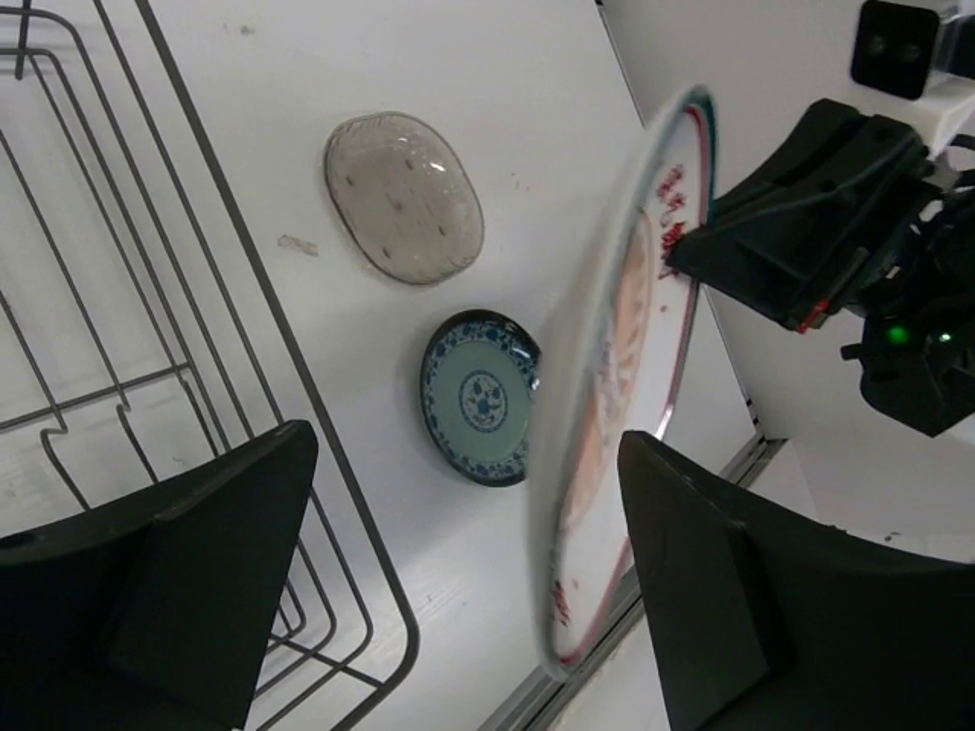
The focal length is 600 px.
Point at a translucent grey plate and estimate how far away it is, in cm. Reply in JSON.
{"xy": [401, 191], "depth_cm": 50.7}
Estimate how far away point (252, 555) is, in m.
0.111
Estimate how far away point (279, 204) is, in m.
0.431
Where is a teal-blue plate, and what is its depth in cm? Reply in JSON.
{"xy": [479, 369], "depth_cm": 51.6}
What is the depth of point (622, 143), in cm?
75.7
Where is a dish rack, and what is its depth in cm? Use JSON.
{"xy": [150, 354], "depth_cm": 35.5}
